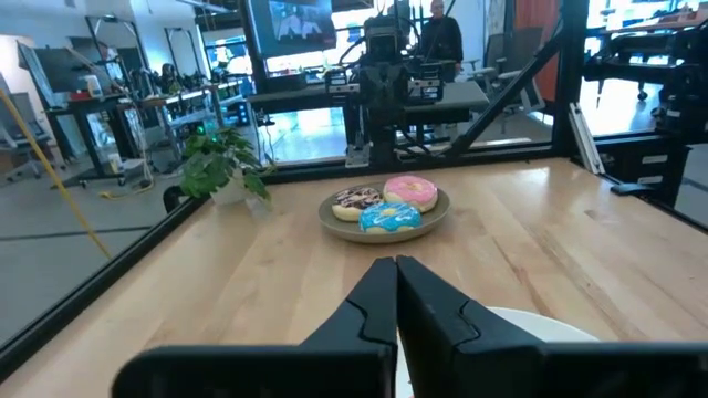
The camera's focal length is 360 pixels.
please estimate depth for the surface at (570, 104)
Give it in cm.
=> 65.6 cm.
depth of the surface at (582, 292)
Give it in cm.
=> 33.1 cm.
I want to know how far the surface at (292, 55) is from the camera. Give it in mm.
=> 1142 mm.
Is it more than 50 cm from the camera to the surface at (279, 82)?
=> Yes.
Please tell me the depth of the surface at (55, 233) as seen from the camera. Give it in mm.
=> 2464 mm.
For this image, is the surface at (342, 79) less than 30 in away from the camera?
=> Yes.
